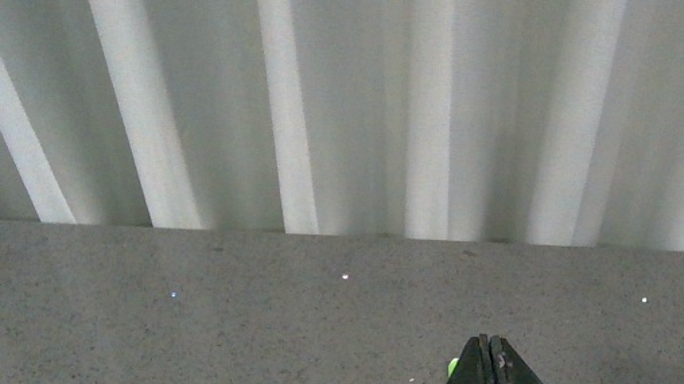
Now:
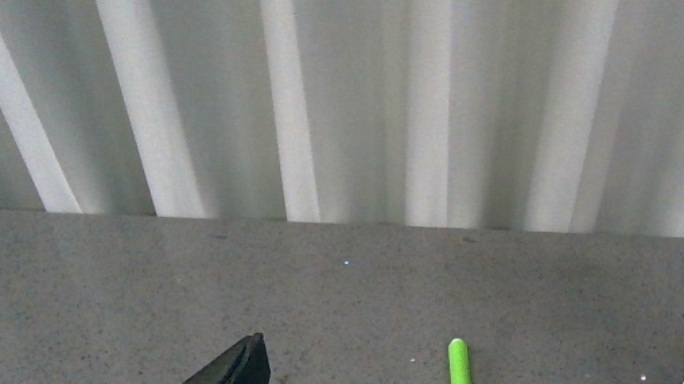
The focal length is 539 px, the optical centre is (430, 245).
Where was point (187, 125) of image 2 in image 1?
[184, 136]
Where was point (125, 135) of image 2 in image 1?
[121, 144]
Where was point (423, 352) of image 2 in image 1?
[422, 371]
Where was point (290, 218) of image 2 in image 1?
[288, 230]
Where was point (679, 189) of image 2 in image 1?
[683, 202]
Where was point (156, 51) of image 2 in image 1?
[152, 61]
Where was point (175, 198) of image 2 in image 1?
[171, 209]
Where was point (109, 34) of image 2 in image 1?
[104, 43]
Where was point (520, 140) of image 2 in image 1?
[522, 152]
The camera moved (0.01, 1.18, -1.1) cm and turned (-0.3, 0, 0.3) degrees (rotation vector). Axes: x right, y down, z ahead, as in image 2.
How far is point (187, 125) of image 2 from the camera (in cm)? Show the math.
In image 1: (184, 136)
Lens distortion: small
Corrected for the turn = (184, 136) rotated by (0.3, 0, -0.3) degrees = (183, 134)
Parallax in y = 134 - 125 = 9 px, too small to triangulate
Depth ≈ 59.7 cm
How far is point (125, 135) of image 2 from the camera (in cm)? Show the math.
In image 1: (121, 144)
Lens distortion: small
Corrected for the turn = (121, 144) rotated by (0.3, 0, -0.3) degrees = (120, 143)
Parallax in y = 143 - 135 = 8 px, too small to triangulate
Depth ≈ 64.4 cm
